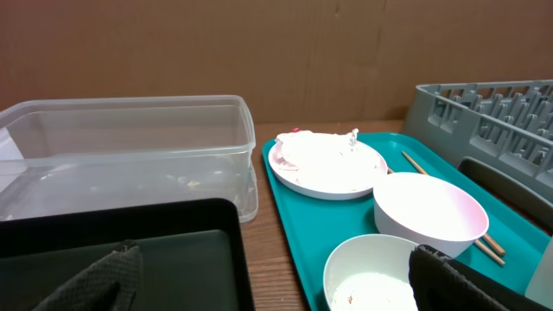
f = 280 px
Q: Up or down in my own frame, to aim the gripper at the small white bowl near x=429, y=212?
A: Down
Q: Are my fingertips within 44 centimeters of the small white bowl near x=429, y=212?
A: Yes
